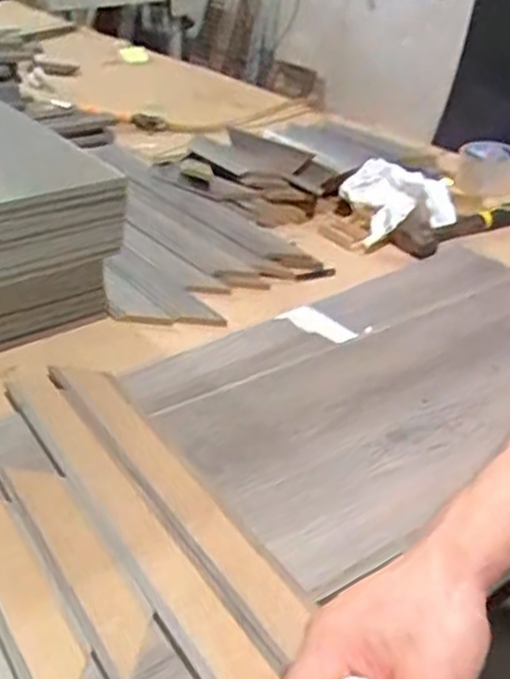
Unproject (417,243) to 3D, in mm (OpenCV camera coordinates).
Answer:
(207, -122, 917)

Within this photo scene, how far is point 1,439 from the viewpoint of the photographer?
576 millimetres

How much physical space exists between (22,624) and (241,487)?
0.18 meters

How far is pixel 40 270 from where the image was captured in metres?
0.67

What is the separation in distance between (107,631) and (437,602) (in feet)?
0.69

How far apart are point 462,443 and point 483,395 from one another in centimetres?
7.0

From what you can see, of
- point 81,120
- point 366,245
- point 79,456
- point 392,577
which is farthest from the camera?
point 81,120

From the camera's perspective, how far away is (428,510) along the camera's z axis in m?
0.53

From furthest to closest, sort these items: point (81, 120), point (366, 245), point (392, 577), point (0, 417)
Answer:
point (81, 120)
point (366, 245)
point (0, 417)
point (392, 577)

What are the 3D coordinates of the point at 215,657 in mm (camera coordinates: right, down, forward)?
(-24, 192, 419)

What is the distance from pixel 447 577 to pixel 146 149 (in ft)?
3.44

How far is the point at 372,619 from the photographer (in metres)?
0.34

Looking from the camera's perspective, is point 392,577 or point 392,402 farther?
point 392,402

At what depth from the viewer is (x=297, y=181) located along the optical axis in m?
1.03

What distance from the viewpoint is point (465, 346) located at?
724mm

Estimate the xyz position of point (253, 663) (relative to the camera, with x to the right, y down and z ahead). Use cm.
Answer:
(-0.1, 19.1, 41.0)

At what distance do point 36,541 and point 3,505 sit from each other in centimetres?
4.4

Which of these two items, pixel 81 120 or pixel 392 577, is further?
pixel 81 120

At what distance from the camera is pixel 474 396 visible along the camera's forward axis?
651 millimetres

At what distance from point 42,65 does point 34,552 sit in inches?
52.49

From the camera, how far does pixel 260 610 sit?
444mm

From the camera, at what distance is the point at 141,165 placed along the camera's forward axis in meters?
1.22

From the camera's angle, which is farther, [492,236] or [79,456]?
[492,236]
